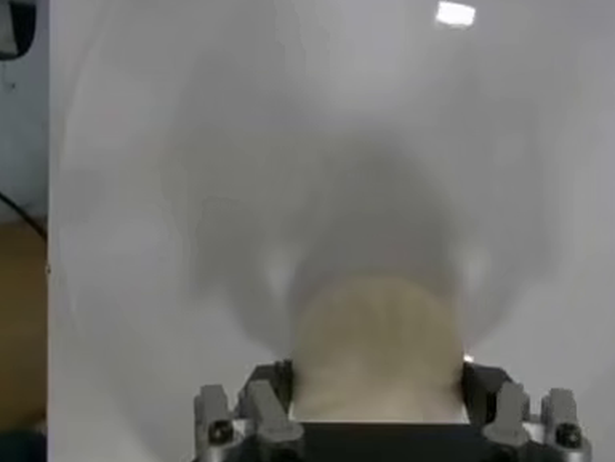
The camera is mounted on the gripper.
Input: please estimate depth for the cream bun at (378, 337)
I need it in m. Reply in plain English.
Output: Looks like 0.224 m.
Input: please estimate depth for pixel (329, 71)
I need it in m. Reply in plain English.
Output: Looks like 0.234 m.
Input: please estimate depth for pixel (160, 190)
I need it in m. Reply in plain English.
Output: Looks like 0.228 m.
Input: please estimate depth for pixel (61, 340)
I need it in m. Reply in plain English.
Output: Looks like 0.244 m.
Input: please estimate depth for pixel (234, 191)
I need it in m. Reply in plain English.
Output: Looks like 0.233 m.
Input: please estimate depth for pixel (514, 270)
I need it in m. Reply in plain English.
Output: Looks like 0.234 m.
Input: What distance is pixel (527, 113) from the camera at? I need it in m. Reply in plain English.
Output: 0.233 m, roughly.
